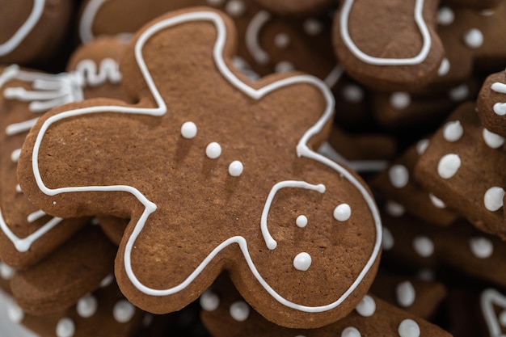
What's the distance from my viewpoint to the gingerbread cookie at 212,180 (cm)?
19.2
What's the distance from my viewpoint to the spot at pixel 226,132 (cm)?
19.8
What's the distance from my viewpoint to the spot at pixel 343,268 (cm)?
19.2
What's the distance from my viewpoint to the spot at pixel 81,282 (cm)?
20.1
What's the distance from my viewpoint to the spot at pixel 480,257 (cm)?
21.4
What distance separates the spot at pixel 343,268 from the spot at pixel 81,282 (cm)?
6.8
